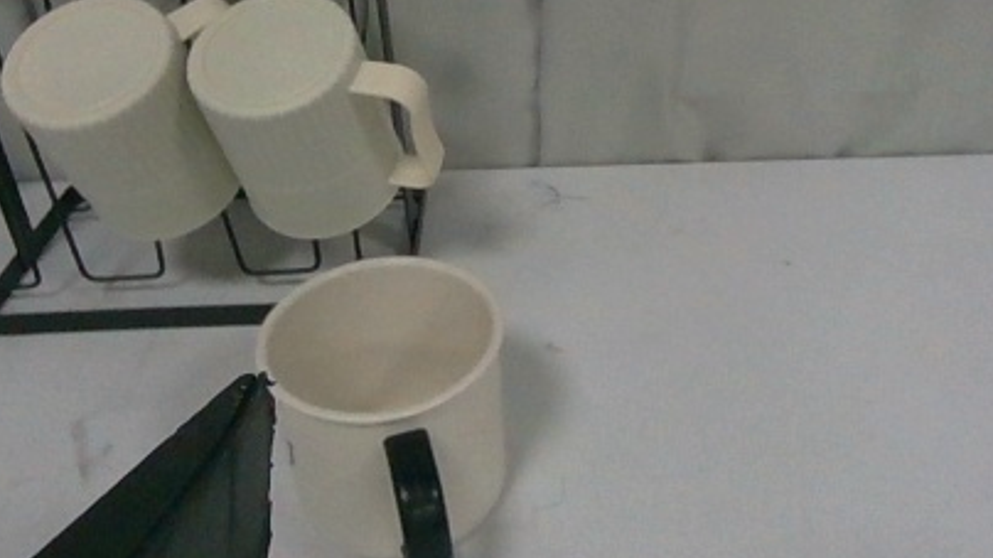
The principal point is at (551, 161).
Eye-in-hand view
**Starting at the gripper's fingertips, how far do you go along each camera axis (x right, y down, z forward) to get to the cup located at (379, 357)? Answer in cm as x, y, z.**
[-8.5, 6.5, 33.9]

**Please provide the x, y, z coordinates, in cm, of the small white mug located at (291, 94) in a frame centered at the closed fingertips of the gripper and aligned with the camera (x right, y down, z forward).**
[-11.7, -5.1, 30.9]

